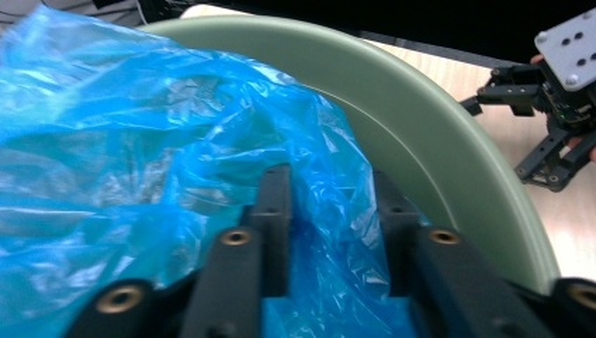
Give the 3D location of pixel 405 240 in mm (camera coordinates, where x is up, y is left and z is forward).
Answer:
(-18, -28, 77)

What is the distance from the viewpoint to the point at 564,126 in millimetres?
240

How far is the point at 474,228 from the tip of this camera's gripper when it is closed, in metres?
0.059

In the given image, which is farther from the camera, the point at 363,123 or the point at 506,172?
the point at 363,123

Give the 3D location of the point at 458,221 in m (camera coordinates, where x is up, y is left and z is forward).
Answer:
(-0.022, -0.067, 0.125)

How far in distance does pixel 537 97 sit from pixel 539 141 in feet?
0.370

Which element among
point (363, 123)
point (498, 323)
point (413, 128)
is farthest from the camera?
point (363, 123)

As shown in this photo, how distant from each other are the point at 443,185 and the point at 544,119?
0.334 meters

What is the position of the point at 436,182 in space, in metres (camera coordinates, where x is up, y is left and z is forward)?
(-0.006, -0.062, 0.134)

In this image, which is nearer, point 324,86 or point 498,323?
point 498,323

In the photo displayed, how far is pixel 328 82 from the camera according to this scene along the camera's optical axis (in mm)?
153

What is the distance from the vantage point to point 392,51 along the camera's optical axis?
42.8cm

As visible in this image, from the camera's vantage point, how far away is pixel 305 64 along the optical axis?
0.146 meters

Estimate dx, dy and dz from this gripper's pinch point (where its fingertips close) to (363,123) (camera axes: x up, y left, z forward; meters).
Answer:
(0.030, -0.024, 0.044)

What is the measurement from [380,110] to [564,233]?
10.97 inches

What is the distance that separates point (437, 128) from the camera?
0.125m

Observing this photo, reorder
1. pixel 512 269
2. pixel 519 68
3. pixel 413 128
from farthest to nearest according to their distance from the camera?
pixel 519 68 > pixel 413 128 > pixel 512 269

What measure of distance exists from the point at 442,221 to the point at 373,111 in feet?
0.197

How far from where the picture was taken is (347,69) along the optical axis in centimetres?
14.4

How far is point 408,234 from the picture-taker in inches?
3.01

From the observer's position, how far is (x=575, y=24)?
8.39 inches

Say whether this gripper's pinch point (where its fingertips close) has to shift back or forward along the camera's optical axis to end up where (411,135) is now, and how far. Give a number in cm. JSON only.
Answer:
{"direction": "forward", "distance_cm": 2.7}

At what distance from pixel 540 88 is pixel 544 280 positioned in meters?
0.255

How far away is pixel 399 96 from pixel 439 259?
0.293 ft

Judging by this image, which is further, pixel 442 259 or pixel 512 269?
pixel 512 269

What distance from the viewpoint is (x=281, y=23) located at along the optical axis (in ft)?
0.467

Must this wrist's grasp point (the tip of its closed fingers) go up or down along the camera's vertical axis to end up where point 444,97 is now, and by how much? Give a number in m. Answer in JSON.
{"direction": "up", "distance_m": 0.035}
